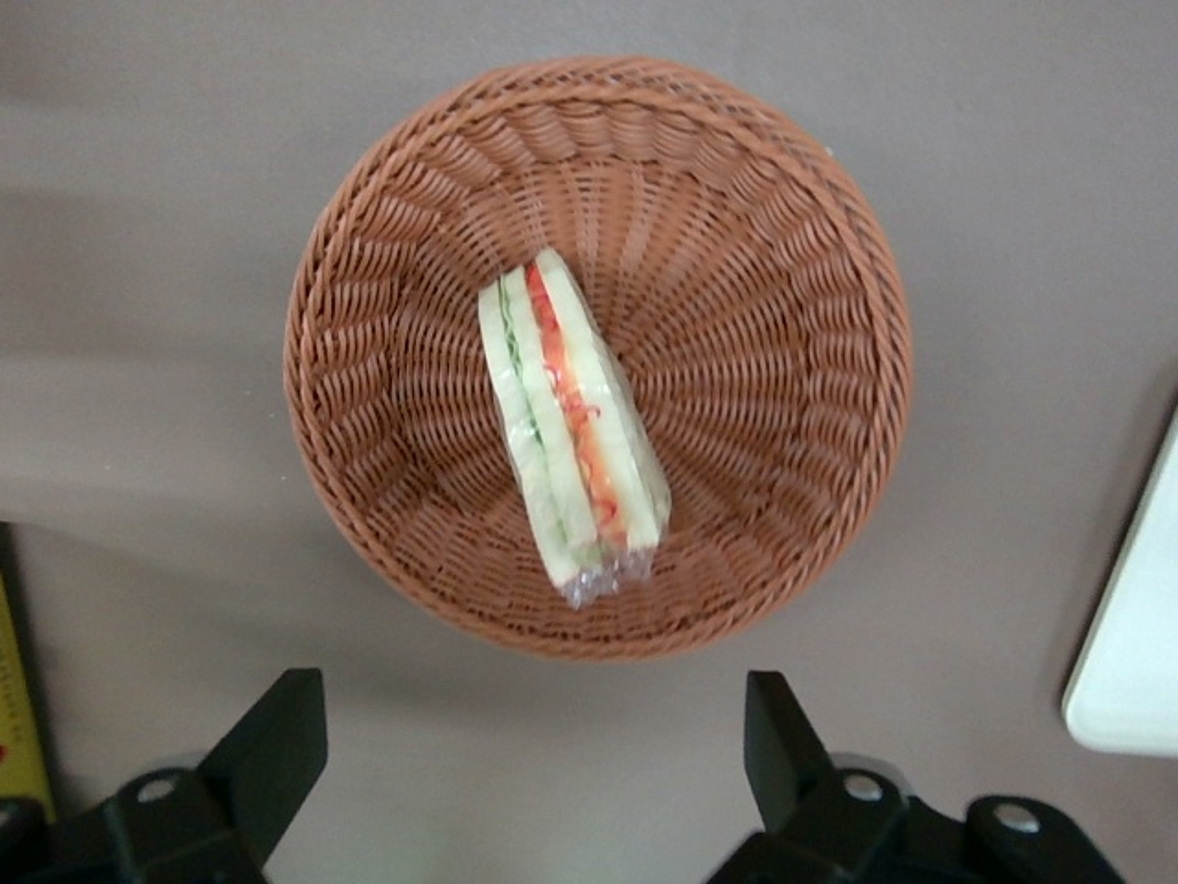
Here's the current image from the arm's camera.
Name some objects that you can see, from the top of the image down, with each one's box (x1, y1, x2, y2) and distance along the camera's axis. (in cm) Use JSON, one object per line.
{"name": "brown wicker basket", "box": [285, 57, 911, 659], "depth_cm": 35.7}
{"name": "wrapped sandwich", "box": [479, 249, 670, 608], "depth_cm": 28.9}
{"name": "white plastic tray", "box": [1064, 413, 1178, 755], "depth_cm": 45.4}

